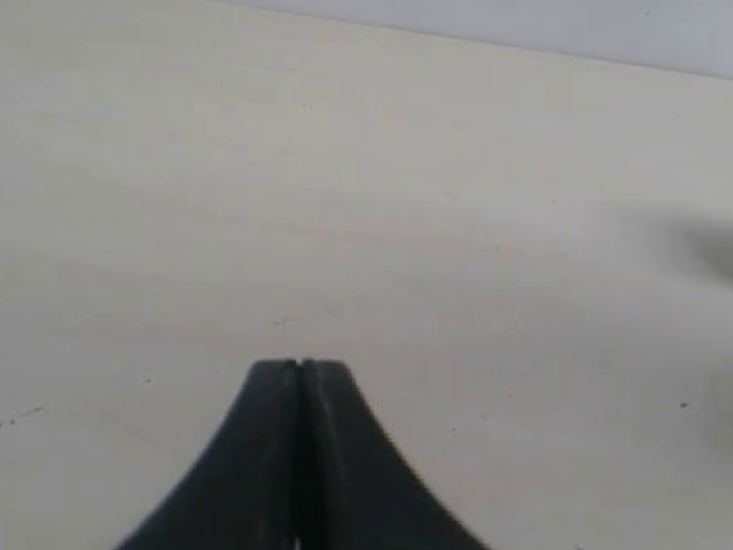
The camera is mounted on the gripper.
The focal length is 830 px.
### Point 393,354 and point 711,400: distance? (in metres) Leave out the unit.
0.14

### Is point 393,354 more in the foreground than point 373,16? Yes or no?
Yes

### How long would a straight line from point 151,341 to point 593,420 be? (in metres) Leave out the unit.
0.19

